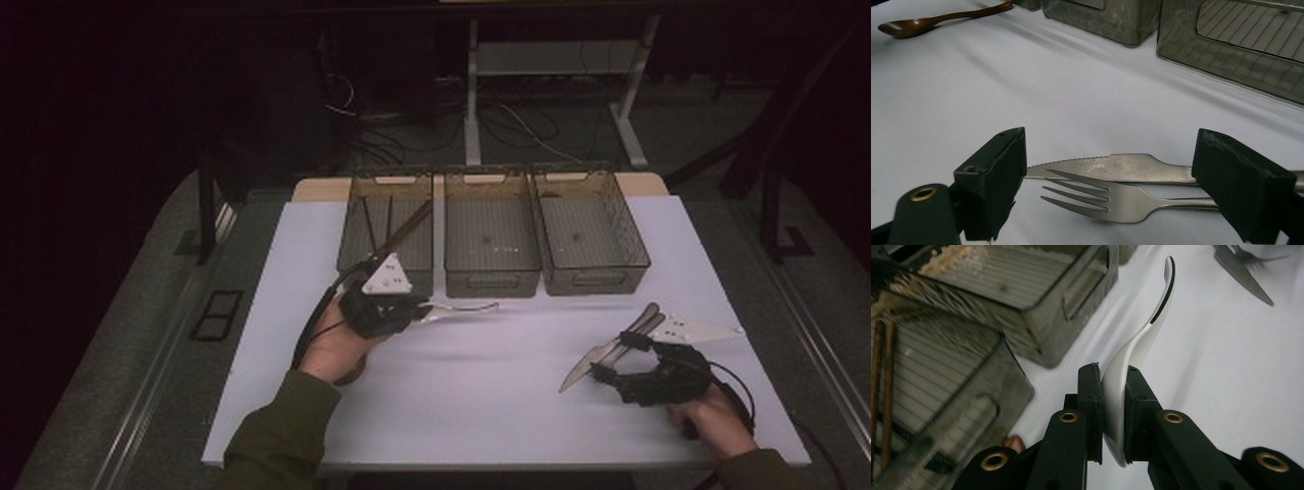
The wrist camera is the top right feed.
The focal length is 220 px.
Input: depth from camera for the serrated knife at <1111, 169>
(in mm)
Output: 145 millimetres.
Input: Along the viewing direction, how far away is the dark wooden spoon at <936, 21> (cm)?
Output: 31.3 centimetres.
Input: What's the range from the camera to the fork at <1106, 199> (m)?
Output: 0.133 metres.
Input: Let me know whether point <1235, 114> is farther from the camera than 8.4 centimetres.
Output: Yes.
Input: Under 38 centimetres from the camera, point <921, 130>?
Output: Yes.
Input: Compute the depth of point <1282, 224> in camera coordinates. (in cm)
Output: 6.1 centimetres.
